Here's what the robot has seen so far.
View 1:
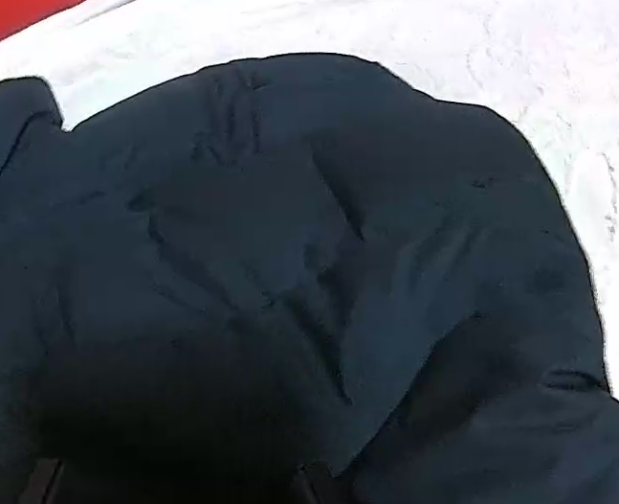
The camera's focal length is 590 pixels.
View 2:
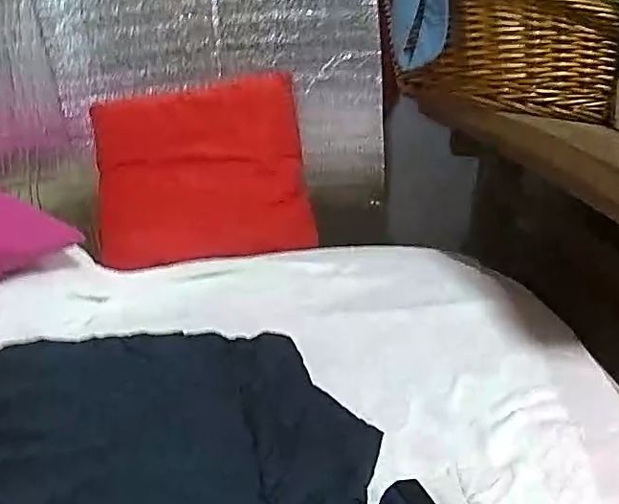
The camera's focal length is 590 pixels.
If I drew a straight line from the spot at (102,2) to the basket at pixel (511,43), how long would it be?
76.7 cm
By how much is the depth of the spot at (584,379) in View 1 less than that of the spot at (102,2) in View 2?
93.1 cm
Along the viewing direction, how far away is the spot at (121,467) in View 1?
13.4 cm
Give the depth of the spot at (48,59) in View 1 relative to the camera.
40.6 cm
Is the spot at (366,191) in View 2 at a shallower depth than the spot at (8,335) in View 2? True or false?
false
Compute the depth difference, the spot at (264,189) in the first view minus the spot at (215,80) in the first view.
-4.9 cm
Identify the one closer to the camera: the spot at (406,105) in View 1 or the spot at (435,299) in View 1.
the spot at (435,299) in View 1
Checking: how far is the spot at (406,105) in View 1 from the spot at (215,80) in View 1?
8.2 cm
